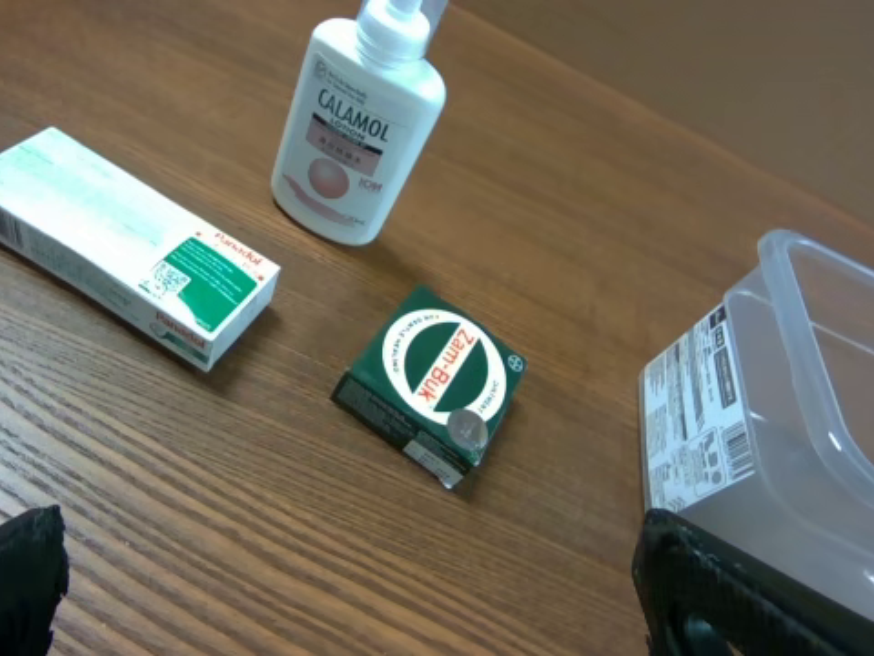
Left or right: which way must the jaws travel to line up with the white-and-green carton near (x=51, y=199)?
left
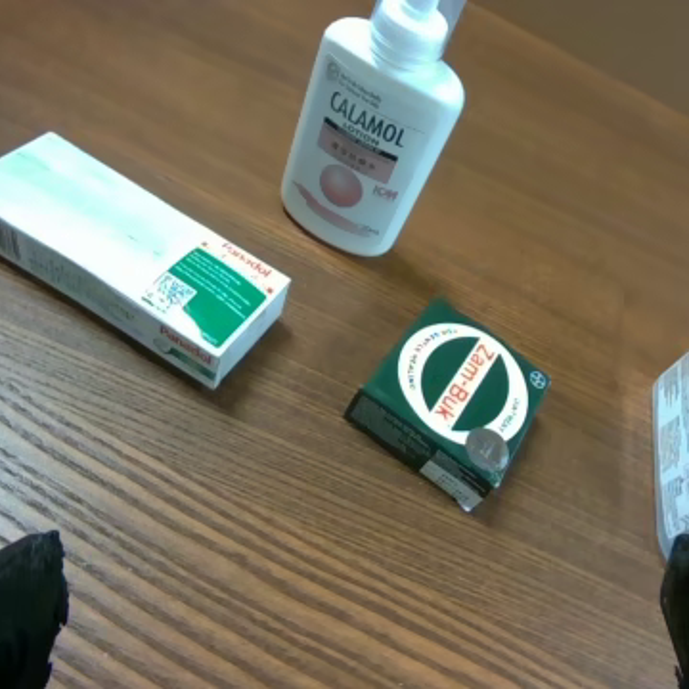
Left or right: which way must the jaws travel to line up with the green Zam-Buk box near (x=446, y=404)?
right
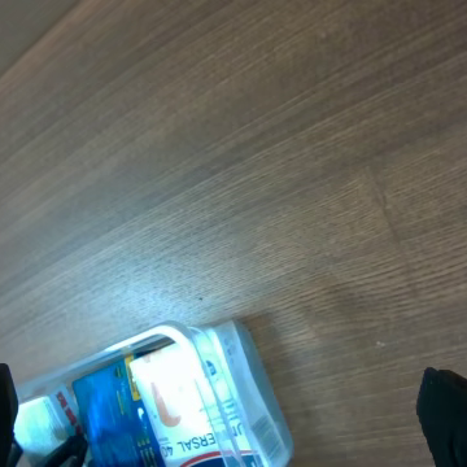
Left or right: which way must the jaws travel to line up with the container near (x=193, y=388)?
left
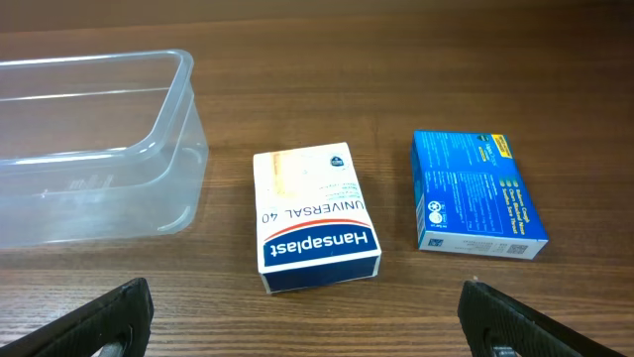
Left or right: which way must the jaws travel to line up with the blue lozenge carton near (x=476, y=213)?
right
